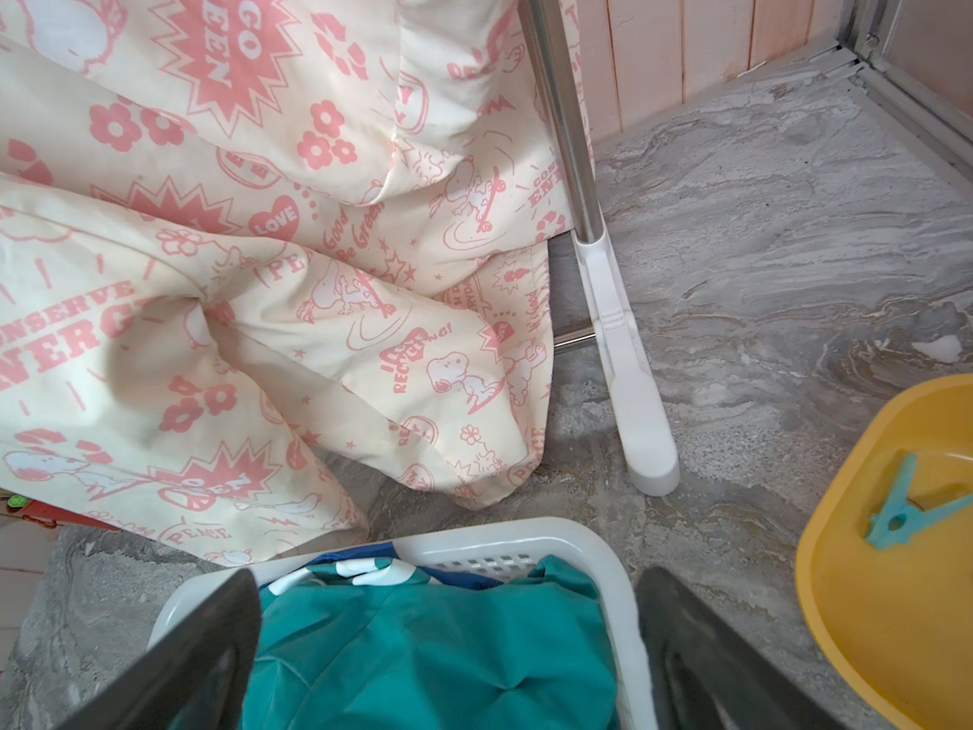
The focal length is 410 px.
**If the right side of the image is trimmed away right up to the gripper, is the teal clip at (x=900, y=521) removed?**
yes

**Fill the blank with right or left so the sentence is correct for the camera view: 'The gripper is not to the ___ of the teal clip at (x=900, y=521).'**
right

